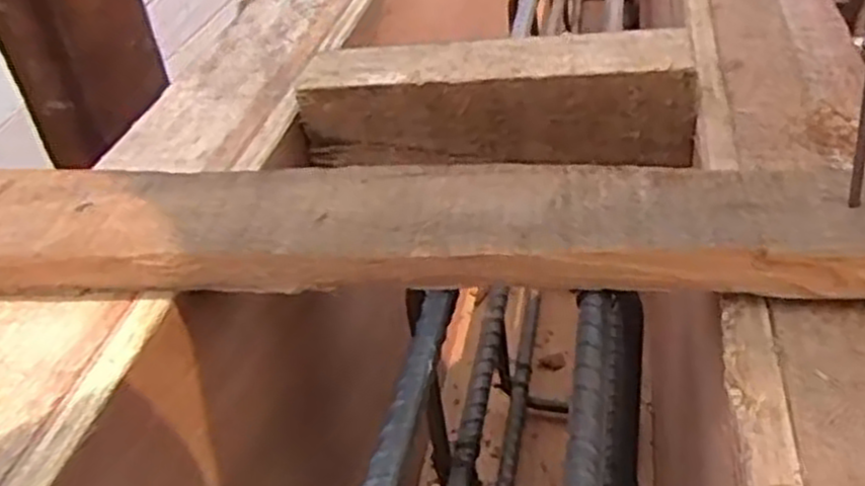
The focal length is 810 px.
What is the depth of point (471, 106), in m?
0.300
